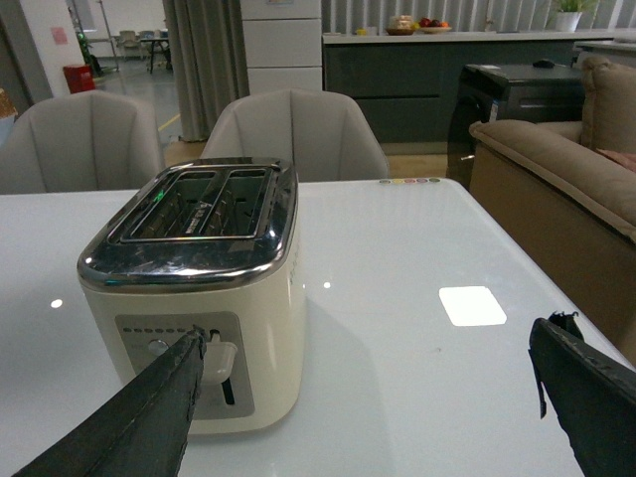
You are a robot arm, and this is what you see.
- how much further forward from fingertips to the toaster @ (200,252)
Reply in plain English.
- The axial distance from the jaws to the toaster @ (200,252) is 15.7 centimetres.
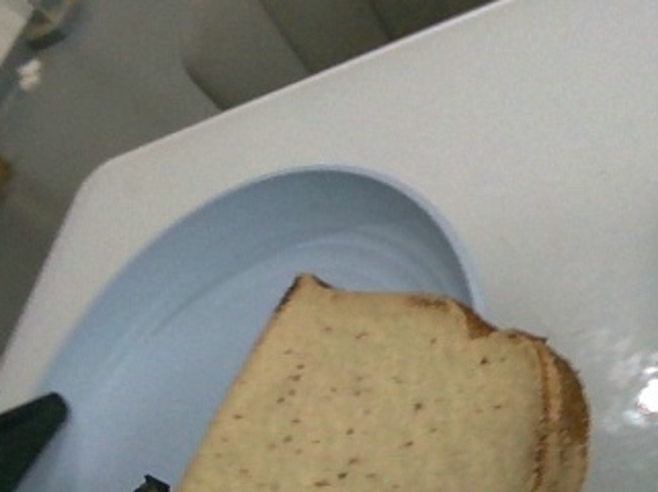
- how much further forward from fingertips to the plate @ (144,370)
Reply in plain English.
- The axial distance from the jaws to the plate @ (144,370) is 18.6 centimetres.
